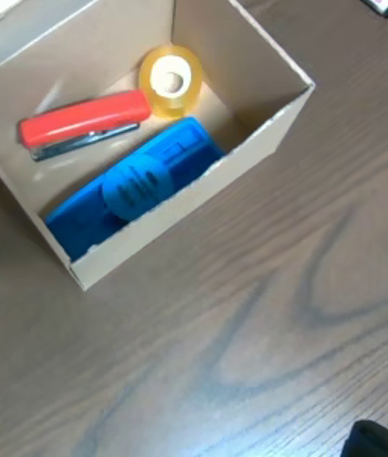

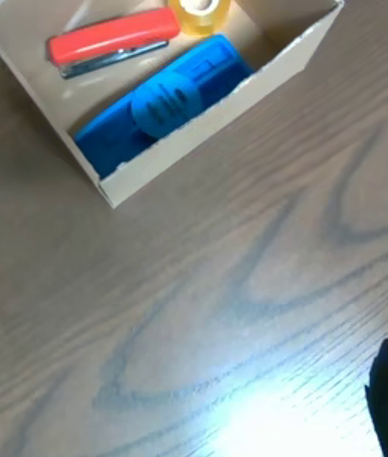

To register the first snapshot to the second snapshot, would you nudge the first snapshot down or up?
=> up
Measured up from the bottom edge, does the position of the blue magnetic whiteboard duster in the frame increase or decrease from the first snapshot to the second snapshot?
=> increase
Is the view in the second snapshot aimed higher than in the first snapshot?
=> no
